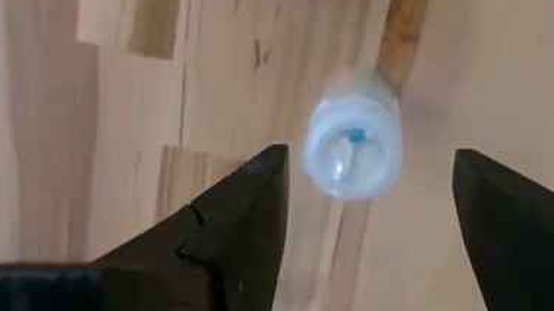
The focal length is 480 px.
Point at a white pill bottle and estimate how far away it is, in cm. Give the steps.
Position in the image: (352, 154)
Edges: (307, 135), (402, 135)
Size in pixels = 402 - 307 = 95 px
True size ≈ 3.1 cm
Depth = focal length * true size / size in pixels = 480 * 3.1 / 95 = 15.7 cm
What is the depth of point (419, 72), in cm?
20.6
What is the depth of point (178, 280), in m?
0.054
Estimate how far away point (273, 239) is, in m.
0.091
